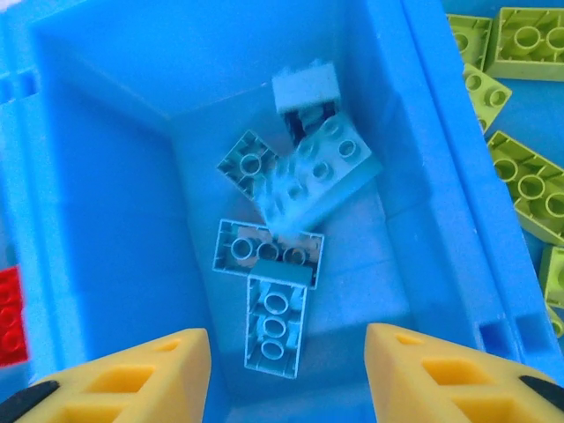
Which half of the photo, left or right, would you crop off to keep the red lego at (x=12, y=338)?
right
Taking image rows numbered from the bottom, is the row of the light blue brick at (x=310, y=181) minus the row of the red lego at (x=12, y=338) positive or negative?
positive
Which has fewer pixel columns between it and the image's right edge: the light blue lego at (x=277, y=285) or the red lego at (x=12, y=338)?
the light blue lego
